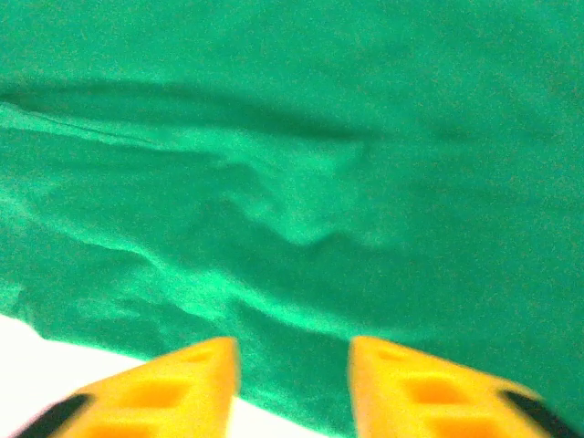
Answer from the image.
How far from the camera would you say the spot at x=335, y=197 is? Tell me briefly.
14.3 cm.
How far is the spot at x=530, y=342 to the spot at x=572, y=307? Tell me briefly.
Around 1.8 cm.
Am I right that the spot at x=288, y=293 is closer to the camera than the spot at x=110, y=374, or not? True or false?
True.
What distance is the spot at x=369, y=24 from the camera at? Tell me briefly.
It's roughly 13.6 cm from the lens.
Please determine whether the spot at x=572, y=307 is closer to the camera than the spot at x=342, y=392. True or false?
True.
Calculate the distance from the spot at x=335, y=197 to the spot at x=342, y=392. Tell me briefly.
My estimate is 8.0 cm.
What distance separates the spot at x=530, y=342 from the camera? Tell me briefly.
Around 12.6 cm.
